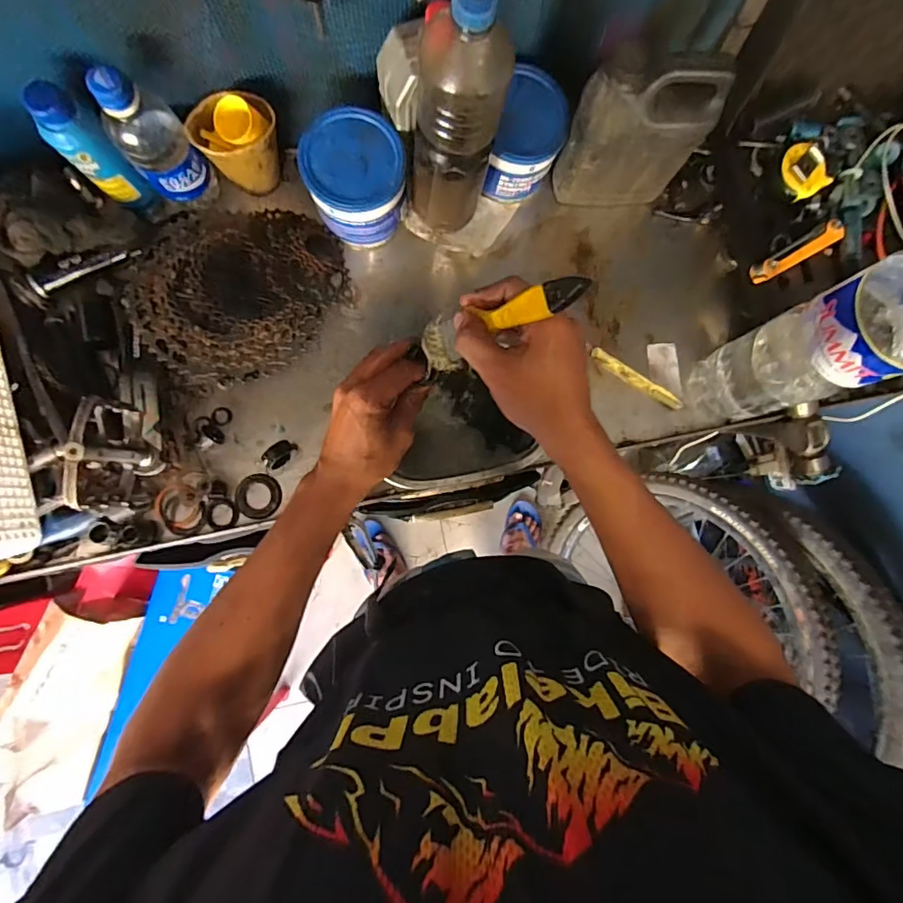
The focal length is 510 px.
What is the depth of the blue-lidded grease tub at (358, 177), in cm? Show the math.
Opposite edges: (352, 107), (353, 246)
Physical size across the view ≈ 14.9 cm
Apparent size = √((353 − 352)² + (246 − 107)²) = 139 px
Distance = focal length × physical size ÷ apparent size = 510 × 14.9 ÷ 139 = 54.7 cm
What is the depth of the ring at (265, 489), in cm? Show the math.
Opposite edges: (233, 496), (282, 496)
Physical size across the view ≈ 5.4 cm
Apparent size = 282 − 233 = 49 px
Distance = focal length × physical size ÷ apparent size = 510 × 5.4 ÷ 49 = 56.2 cm
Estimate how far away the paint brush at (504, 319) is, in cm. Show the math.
Opposite edges: (418, 344), (590, 287)
Physical size across the view ≈ 13.4 cm
Apparent size = √((590 − 418)² + (344 − 287)²) = 181 px
Distance = focal length × physical size ÷ apparent size = 510 × 13.4 ÷ 181 = 37.8 cm
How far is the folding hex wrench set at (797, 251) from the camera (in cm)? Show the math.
Opposite edges: (750, 281), (843, 225)
Physical size across the view ≈ 12.0 cm
Apparent size = √((843 − 750)² + (281 − 225)²) = 109 px
Distance = focal length × physical size ÷ apparent size = 510 × 12.0 ÷ 109 = 56.1 cm
